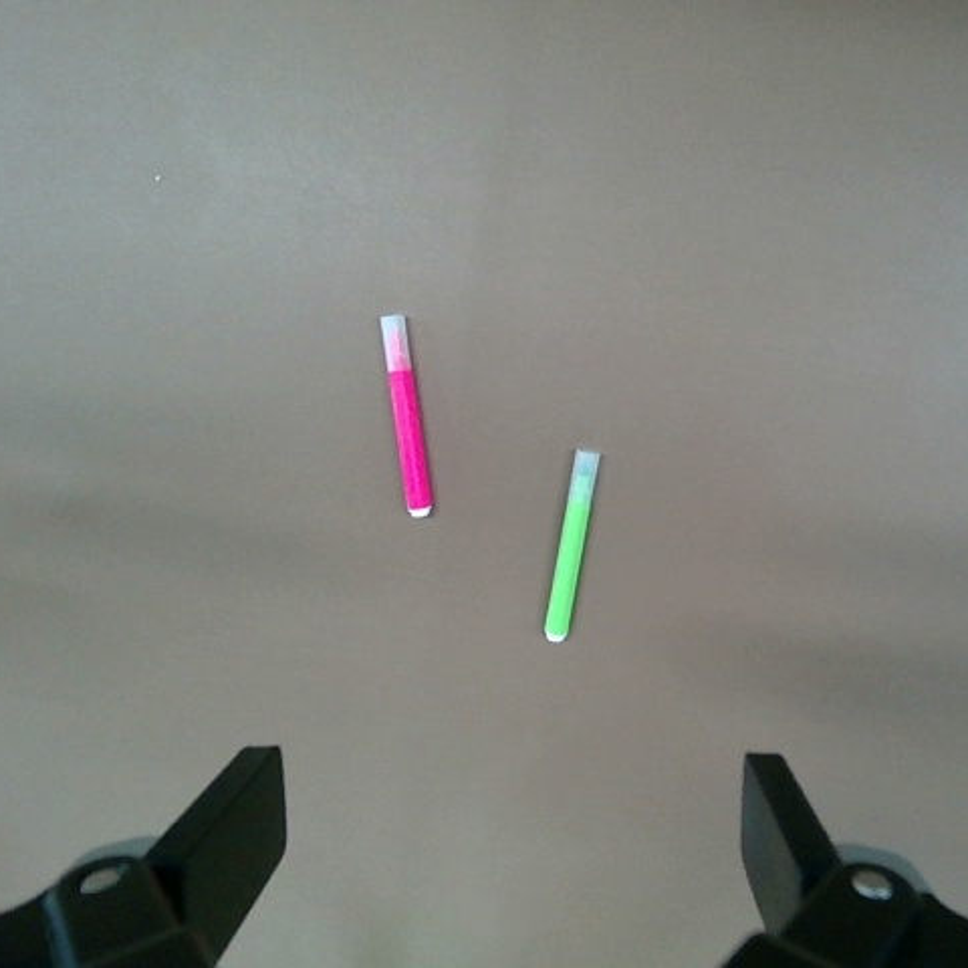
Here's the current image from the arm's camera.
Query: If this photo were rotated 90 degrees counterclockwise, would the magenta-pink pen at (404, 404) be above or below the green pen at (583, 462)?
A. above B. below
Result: B
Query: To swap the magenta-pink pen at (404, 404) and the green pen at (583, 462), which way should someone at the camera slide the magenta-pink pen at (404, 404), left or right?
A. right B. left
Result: A
